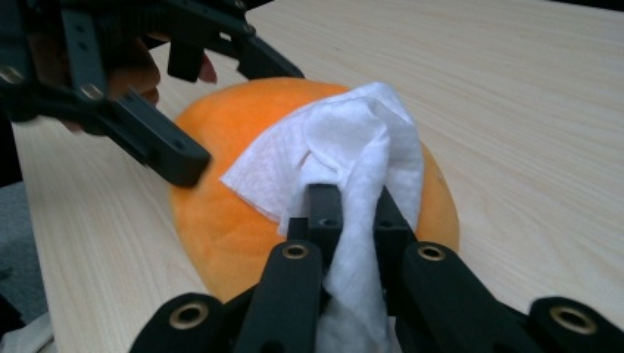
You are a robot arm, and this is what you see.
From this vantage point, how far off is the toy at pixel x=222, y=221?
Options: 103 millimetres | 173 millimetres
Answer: 103 millimetres
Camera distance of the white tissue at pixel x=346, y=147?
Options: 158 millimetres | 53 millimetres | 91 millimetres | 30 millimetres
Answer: 91 millimetres
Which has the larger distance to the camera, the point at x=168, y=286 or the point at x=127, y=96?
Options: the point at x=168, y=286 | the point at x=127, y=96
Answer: the point at x=168, y=286
